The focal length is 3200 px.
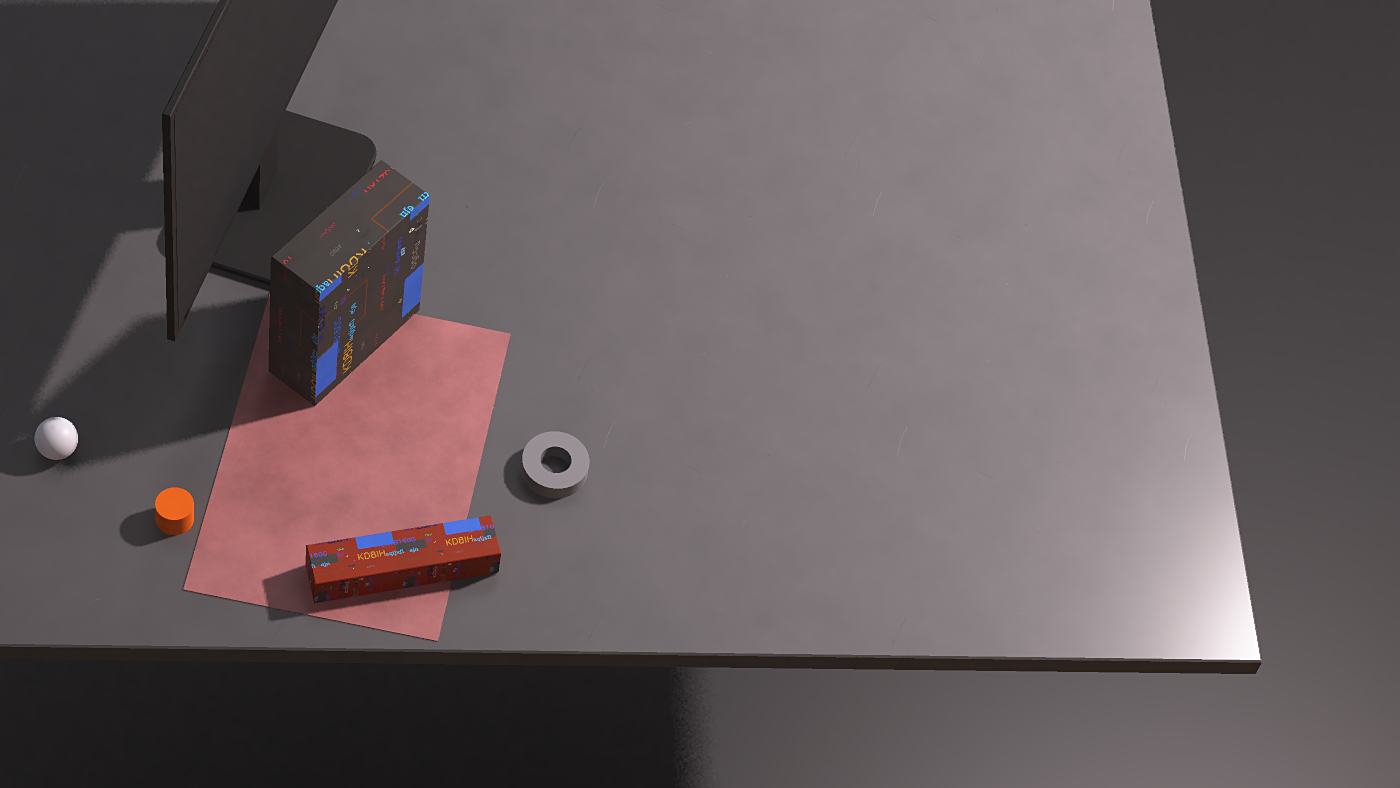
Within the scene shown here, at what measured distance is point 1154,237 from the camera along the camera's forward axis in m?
3.543

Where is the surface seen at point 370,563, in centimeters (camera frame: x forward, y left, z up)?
(314.6, 32.4, -16.7)

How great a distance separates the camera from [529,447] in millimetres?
3268

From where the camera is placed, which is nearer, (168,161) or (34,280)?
(168,161)

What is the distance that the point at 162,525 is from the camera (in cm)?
317.2

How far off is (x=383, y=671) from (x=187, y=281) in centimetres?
116.0

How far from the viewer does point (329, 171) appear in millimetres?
3437

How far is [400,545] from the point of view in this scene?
124.46 inches

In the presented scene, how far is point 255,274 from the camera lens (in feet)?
10.997

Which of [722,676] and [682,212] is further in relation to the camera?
[722,676]

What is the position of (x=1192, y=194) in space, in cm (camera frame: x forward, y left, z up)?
(478.6, -73.7, 29.8)

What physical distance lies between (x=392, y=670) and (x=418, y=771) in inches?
5.90

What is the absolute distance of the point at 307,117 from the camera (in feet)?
11.394

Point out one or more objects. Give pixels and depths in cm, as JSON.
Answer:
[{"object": "box", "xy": [347, 282], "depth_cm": 315.6}]

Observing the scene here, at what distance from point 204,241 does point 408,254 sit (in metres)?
0.217

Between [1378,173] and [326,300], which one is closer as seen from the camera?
[326,300]

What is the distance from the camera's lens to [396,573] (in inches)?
124.01

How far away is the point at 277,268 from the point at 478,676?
117.0 cm
